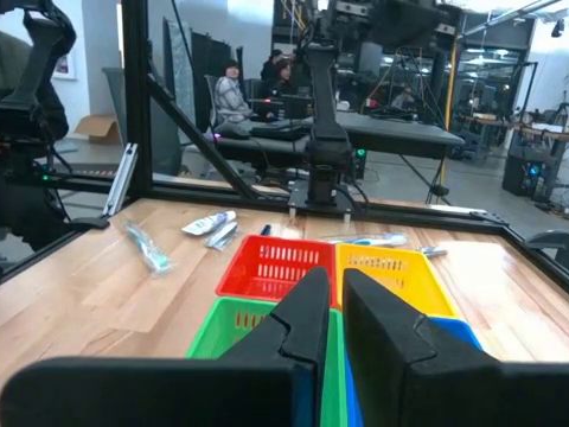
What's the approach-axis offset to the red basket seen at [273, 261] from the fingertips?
13.5 inches
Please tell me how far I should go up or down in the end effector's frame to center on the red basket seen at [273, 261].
down by 6.7 inches
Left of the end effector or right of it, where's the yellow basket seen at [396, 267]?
right
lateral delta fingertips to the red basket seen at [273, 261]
left by 2.1 inches
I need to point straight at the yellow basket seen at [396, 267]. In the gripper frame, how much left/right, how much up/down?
right by 4.0 inches; down by 7.0 inches
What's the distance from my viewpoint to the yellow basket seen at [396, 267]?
19.4 inches
